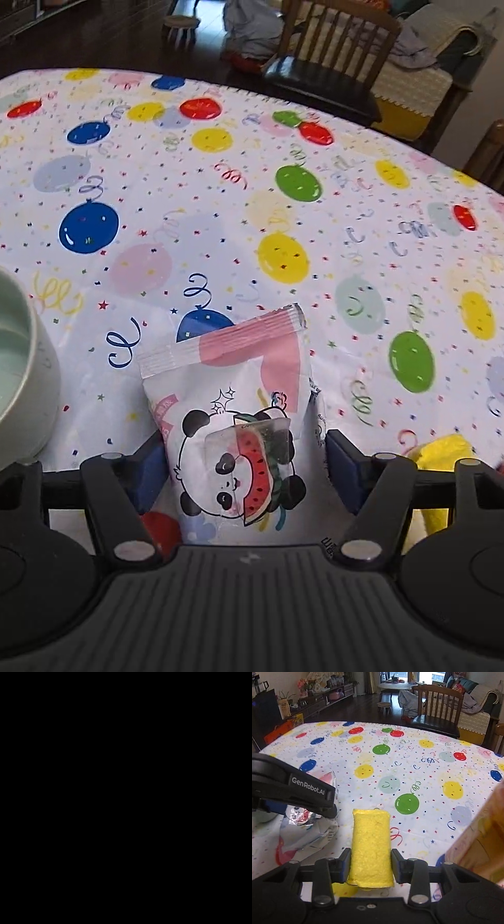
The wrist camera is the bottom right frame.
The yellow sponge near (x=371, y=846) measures 0.034 metres across.
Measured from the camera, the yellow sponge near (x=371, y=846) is 0.137 metres away.
